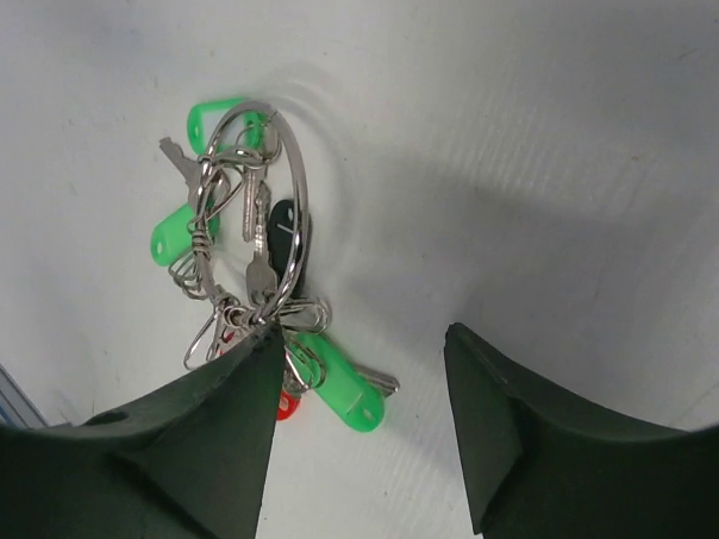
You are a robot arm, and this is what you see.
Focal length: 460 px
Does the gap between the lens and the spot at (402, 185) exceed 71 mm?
yep
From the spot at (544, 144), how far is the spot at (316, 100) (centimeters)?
8.4 cm
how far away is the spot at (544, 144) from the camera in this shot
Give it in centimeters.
12.6 cm
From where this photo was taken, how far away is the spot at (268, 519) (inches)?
9.0 in
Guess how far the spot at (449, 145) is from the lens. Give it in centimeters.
14.2 cm
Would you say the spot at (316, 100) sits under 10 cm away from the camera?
nope
